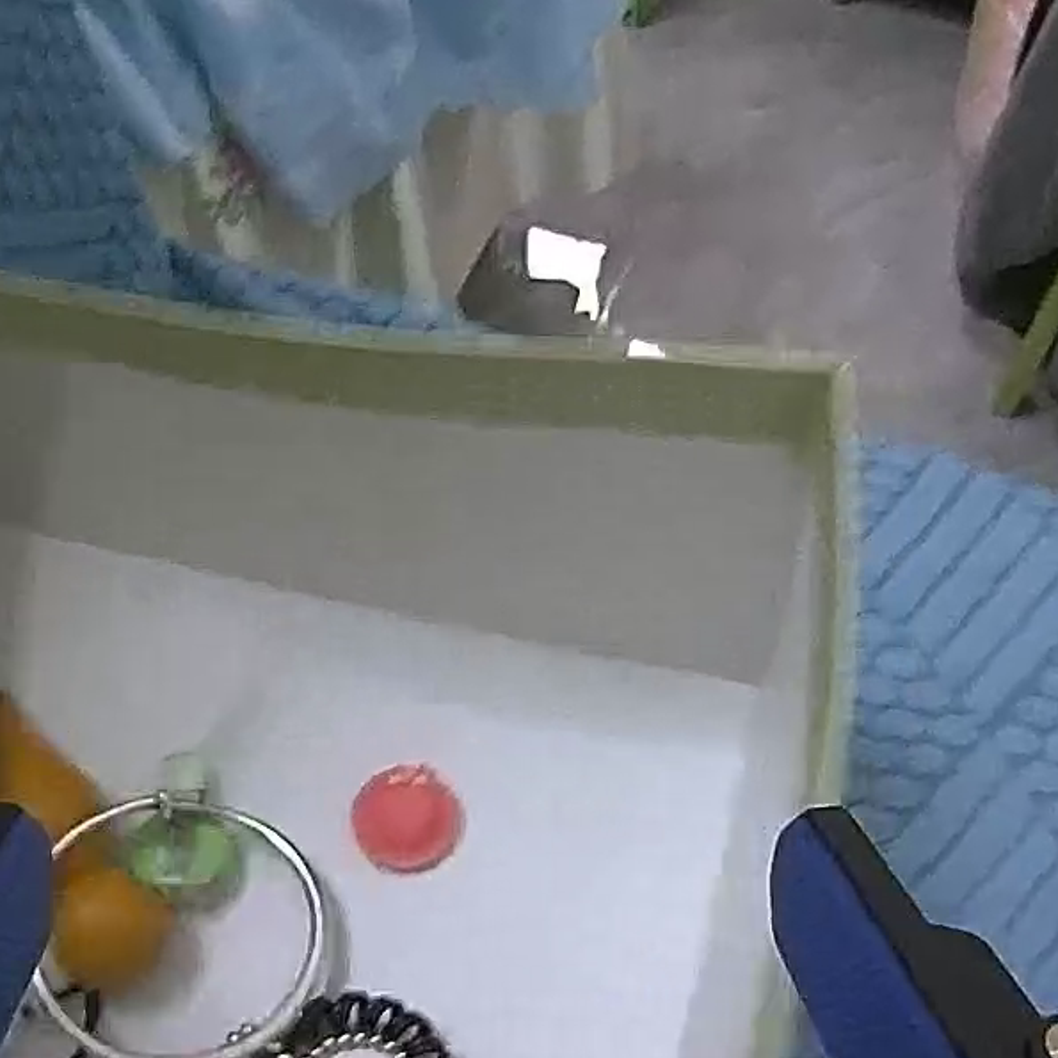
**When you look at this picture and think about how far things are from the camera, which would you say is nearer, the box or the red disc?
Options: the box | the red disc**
the box

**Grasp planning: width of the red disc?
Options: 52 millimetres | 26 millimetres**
26 millimetres

